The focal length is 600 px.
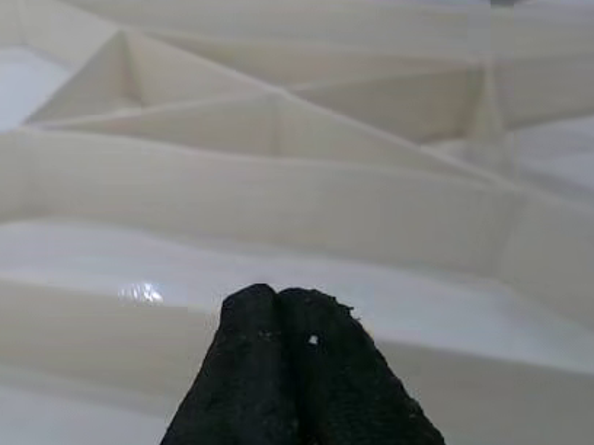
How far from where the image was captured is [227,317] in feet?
0.282

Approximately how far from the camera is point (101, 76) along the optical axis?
27.7 centimetres

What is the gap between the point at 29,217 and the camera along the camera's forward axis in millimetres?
224

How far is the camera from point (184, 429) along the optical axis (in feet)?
0.207

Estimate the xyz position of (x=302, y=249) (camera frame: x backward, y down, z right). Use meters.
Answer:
(-0.221, 0.010, 0.002)

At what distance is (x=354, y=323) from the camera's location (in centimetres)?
8.2

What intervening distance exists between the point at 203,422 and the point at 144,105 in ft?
0.849

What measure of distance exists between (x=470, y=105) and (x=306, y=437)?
0.254 m

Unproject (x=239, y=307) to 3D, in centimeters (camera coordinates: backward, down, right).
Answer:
(-8.8, 1.3, -0.9)

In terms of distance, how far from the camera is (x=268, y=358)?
72 mm

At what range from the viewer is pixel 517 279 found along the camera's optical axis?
8.19 inches

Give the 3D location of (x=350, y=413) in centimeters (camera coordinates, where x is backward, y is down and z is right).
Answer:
(-6.3, 2.1, 0.6)

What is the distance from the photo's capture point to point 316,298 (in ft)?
0.291

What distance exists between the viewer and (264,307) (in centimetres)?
8.7
